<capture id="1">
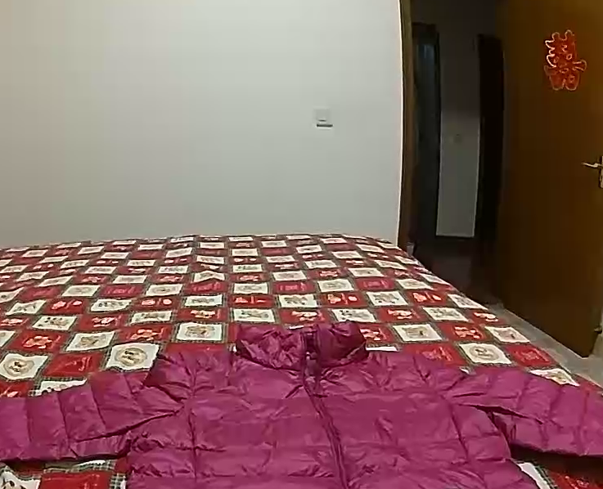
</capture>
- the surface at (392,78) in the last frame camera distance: 2.5 metres
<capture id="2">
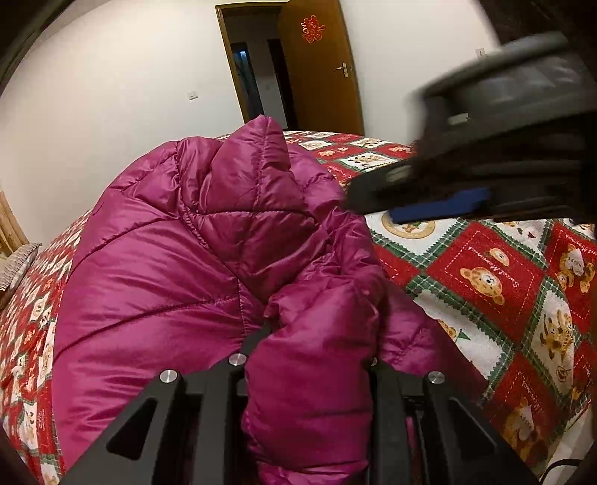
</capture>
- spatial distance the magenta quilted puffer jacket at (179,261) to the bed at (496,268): 0.2 metres
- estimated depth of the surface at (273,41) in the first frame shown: 2.3 metres
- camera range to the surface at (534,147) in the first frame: 2.6 metres
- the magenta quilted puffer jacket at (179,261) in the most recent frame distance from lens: 0.1 metres
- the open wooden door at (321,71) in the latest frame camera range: 1.7 metres
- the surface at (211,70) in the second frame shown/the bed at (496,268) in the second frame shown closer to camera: The bed at (496,268) in the second frame shown
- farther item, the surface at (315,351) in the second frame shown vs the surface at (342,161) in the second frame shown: The surface at (342,161) in the second frame shown
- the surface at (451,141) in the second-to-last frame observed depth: 4.2 metres
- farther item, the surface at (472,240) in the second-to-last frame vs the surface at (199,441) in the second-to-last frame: The surface at (472,240) in the second-to-last frame
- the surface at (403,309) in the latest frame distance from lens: 0.1 metres
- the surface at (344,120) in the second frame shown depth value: 2.0 metres
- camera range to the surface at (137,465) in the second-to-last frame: 0.4 metres
